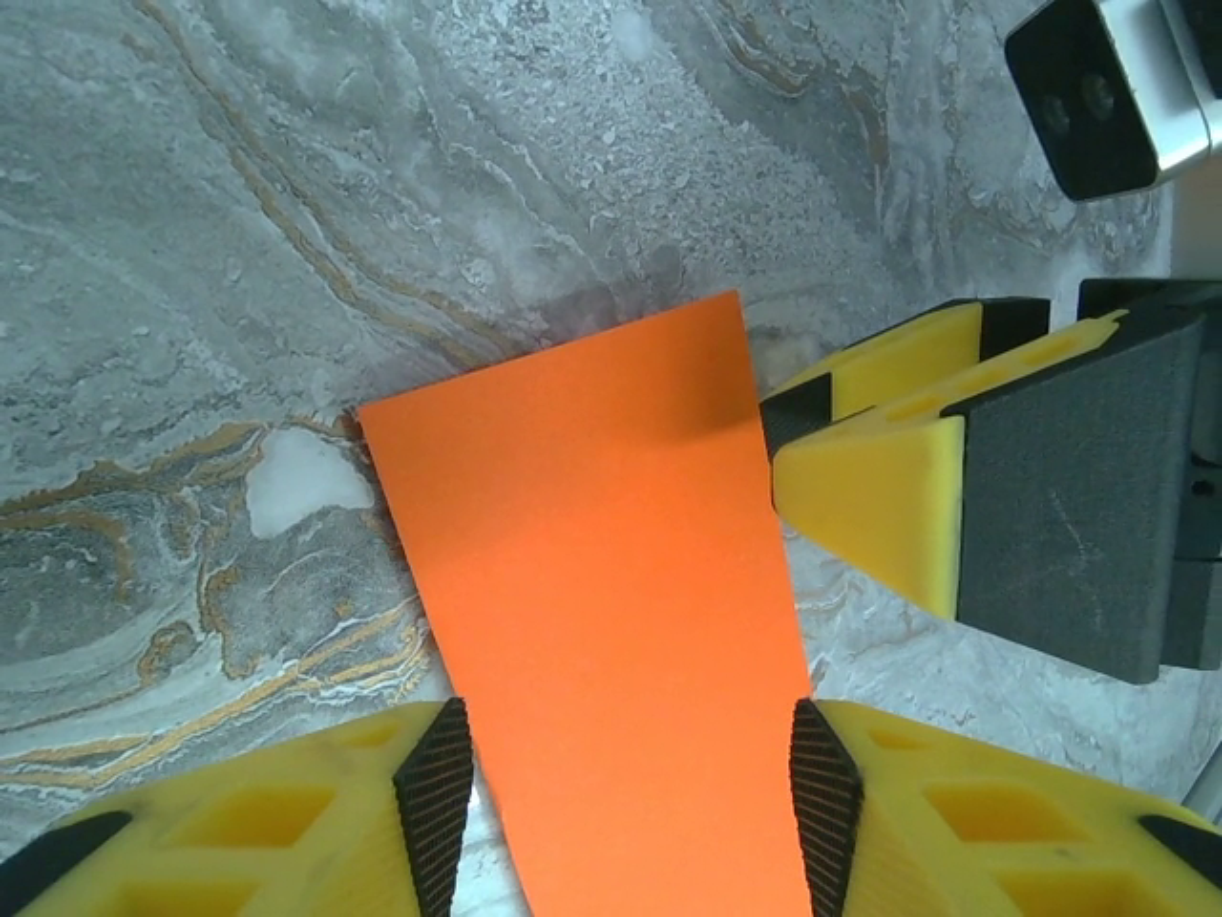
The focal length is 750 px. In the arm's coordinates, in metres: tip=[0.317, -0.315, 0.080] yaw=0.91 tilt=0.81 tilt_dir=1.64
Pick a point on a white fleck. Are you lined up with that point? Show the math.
White fleck: pixel (302, 476)
Spot straight below the gripper: (424, 656)
Offset right in the image ≈ -0.024 m
Offset up in the image ≈ 0.034 m
Image right, in the arm's axes = (cos(yaw), sin(yaw)) = (cos(0.91), sin(0.91)) = (0.614, 0.790)
Image up, in the arm's axes = (-sin(yaw), cos(yaw)) = (-0.790, 0.614)
Move = offset right * image right + offset up * image up = -0.024 * (0.614, 0.790) + 0.034 * (-0.790, 0.614) = (-0.042, 0.002) m
Goal = tip + move = (0.317, -0.315) + (-0.042, 0.002) = (0.275, -0.313) m
Length of the move = sqrt((-0.042)^2 + 0.002^2) = 0.042 m
Lined up (within 0.02 m)? 0.042 >= 0.02, so no
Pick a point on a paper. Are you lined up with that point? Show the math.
Paper: pixel (575, 486)
Spot straight below the gripper: (424, 656)
Offset right in the image ≈ 0.029 m
Offset up in the image ≈ 0.033 m
Image right, in the arm's axes = (cos(yaw), sin(yaw)) = (cos(0.91), sin(0.91)) = (0.614, 0.790)
Image up, in the arm's axes = (-sin(yaw), cos(yaw)) = (-0.790, 0.614)
Move = offset right * image right + offset up * image up = 0.029 * (0.614, 0.790) + 0.033 * (-0.790, 0.614) = (-0.008, 0.043) m
Goal = tip + move = (0.317, -0.315) + (-0.008, 0.043) = (0.309, -0.272) m
Length of the move = sqrt((-0.008)^2 + 0.043^2) = 0.044 m
Lined up (within 0.02 m)? 0.044 >= 0.02, so no
